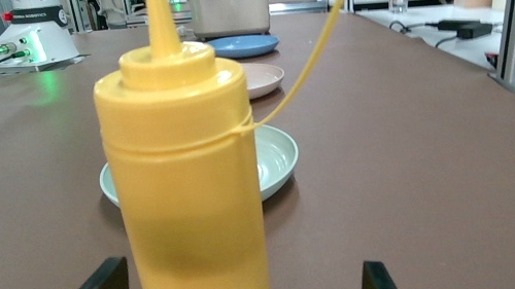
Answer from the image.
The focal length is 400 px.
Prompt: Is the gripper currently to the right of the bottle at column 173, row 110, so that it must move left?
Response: Yes

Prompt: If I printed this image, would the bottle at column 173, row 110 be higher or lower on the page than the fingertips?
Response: Higher

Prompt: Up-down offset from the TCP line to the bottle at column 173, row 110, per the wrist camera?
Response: Up 7 cm

